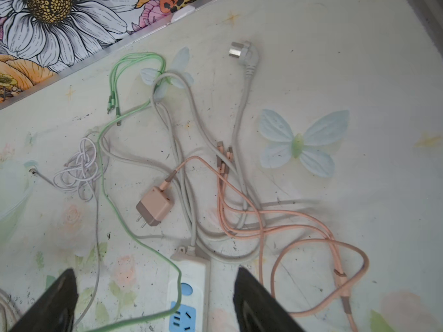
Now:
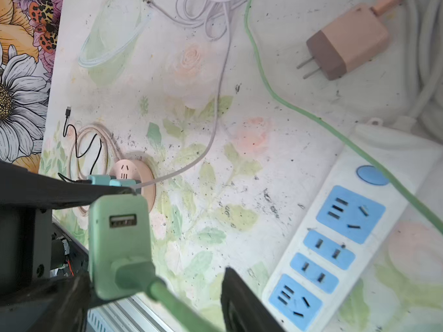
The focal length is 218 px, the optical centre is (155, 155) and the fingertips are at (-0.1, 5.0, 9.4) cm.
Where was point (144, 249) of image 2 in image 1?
out of view
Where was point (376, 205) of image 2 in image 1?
[192, 309]
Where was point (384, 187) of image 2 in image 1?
[192, 295]
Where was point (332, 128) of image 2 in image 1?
[165, 257]
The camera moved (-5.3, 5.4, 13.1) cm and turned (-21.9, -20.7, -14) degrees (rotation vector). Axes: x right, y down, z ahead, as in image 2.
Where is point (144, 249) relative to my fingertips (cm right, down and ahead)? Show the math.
Same point in image 1: out of view, so can't triangulate
Estimated depth ≈ 9.9 cm
Right of the camera ≈ -0.5 cm
Down from the camera ≈ 4.0 cm
From the fingertips = (right, down, depth) − fingertips = (-0.5, 4.0, 9.9) − (-0.1, 5.0, 9.4) = (-0.4, -1.0, 0.5) cm
If I closed now, would that point be between the fingertips? maybe
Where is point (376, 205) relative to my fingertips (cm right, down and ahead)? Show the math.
Same point in image 1: (192, 309)
Lens distortion: small
Without the rotation = (192, 309) rotated by (21.9, 20.7, 14) degrees = (239, 228)
Shift in x = 239 − 376 = -137 px
Pixels from centre = 239 − 155 = 84 px
Depth = (focal length × move right − pixels from centre × move ahead) / shift = (218 × (-5.3) − 84 × 13.1) / (-137) = (-1155.4 − 1100.4) / (-137) = -2255.8 / (-137) = 16.5 cm
Right of the camera ≈ 16.8 cm
Down from the camera ≈ 3.5 cm
From the fingertips = (right, down, depth) − fingertips = (16.8, 3.5, 16.5) − (-0.1, 5.0, 9.4) = (16.9, -1.5, 7.1) cm
If I closed now, would that point be between the fingertips? no
